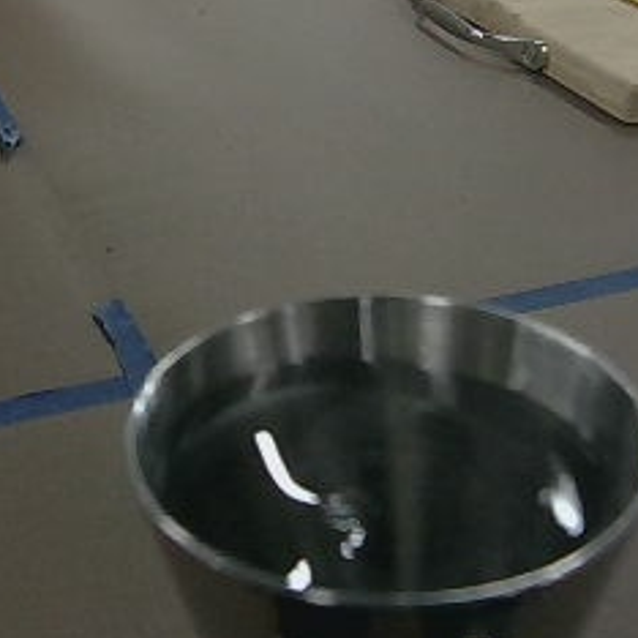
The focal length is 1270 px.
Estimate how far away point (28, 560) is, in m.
0.27
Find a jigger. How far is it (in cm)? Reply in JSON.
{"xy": [393, 489], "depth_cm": 21.4}
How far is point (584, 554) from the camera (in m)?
0.17
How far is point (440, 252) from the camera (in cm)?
40.3
